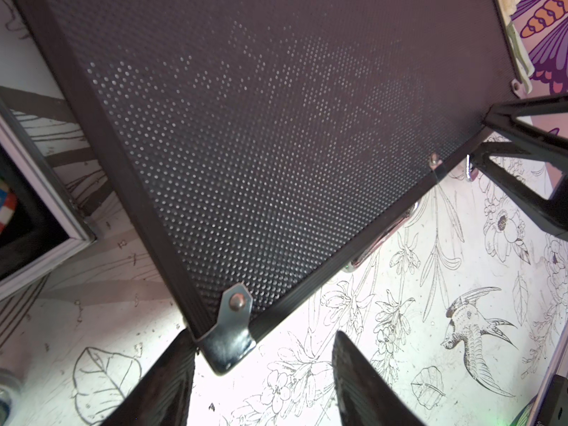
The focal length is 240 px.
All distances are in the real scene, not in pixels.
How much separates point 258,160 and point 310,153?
24 mm

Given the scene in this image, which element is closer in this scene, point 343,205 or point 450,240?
point 343,205

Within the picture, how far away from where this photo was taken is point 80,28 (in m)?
0.062

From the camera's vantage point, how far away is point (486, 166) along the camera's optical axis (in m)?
0.219

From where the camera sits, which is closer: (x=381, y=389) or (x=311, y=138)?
(x=381, y=389)

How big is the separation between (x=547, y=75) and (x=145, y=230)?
0.550 m

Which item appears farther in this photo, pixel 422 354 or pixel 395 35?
pixel 422 354

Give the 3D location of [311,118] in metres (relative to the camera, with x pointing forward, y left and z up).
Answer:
(0.101, -0.011, 0.037)

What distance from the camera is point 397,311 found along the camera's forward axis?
0.213 metres

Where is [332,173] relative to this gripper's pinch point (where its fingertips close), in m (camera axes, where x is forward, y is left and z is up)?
(0.009, -0.028, 0.065)

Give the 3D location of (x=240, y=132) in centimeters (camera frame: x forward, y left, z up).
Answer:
(8.4, 1.6, 2.7)

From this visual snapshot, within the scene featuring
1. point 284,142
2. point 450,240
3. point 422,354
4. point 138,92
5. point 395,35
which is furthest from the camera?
point 450,240

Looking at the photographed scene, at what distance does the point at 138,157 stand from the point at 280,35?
2.83 inches

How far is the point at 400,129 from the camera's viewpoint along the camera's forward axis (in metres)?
0.130

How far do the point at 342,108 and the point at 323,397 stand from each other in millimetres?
175

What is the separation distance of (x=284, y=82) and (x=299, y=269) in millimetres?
69

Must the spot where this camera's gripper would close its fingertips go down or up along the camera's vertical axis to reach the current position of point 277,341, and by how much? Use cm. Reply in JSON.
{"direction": "down", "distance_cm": 2.9}

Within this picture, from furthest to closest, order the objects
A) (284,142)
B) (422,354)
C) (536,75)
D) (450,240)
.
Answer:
(536,75)
(450,240)
(422,354)
(284,142)

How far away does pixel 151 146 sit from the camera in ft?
0.225

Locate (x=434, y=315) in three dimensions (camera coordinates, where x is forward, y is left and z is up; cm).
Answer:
(23.8, -14.0, -9.0)

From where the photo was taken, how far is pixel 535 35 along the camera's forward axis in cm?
36.1

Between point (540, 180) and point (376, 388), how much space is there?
0.478m

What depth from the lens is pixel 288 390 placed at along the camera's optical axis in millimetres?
158

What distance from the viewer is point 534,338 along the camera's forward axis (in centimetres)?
33.2

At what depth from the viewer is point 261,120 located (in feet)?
0.292

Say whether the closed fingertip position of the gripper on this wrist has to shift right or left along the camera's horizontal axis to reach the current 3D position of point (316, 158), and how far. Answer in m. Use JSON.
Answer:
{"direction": "right", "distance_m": 0.021}

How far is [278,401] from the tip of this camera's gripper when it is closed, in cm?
8.6
